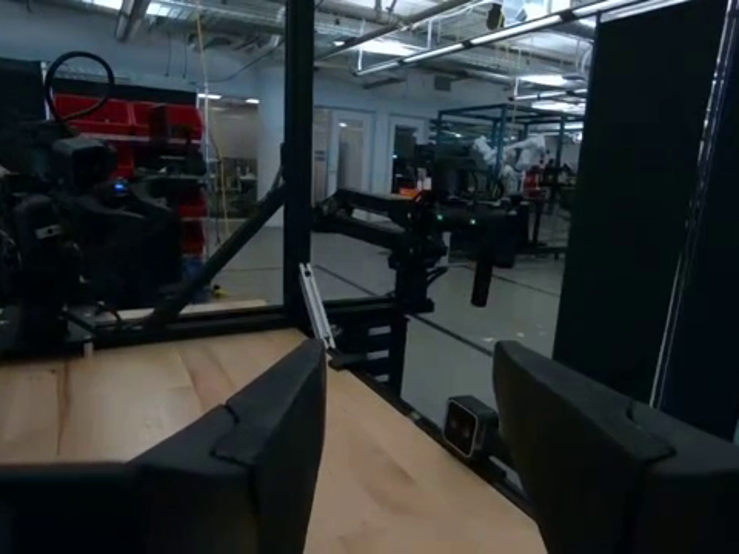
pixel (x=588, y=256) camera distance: 233 cm
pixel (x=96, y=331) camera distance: 71 cm
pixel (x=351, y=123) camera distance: 579 cm
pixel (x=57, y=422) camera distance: 51 cm
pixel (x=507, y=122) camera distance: 595 cm
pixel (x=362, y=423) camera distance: 55 cm
